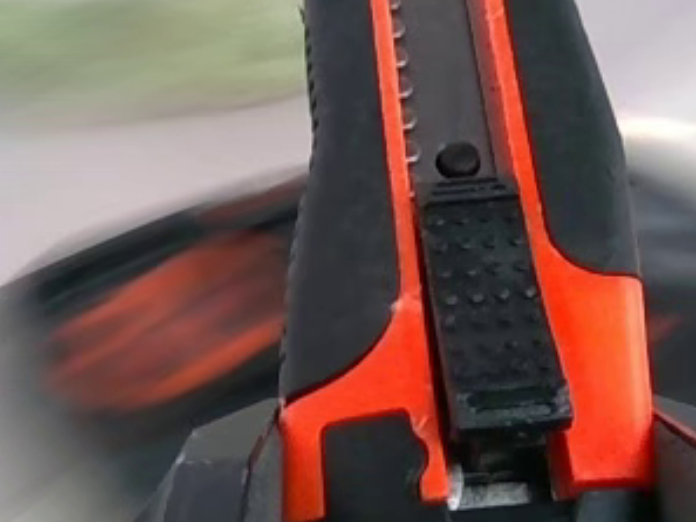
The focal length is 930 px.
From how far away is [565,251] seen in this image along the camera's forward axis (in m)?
0.097

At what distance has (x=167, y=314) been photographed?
0.265 meters

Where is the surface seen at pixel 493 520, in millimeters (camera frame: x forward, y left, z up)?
(84, -14, -24)

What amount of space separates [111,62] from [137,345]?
0.702 ft

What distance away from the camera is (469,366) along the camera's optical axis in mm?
88

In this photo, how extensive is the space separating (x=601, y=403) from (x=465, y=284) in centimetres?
1.8

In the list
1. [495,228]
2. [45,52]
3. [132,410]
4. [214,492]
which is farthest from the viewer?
[45,52]

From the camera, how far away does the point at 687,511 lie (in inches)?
3.05

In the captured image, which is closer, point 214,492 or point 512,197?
point 214,492

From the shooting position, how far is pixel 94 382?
24.8 cm

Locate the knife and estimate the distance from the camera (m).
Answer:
(451, 167), 0.106 m

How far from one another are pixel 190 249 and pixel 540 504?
8.63 inches

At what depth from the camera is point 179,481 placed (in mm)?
78

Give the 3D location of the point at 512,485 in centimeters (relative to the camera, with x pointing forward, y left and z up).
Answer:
(8.6, -1.6, -2.2)

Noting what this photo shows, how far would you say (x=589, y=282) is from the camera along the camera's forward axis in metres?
0.095

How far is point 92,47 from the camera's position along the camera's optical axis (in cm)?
44.7

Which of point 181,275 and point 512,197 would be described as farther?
point 181,275

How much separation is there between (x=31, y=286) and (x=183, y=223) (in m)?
0.052
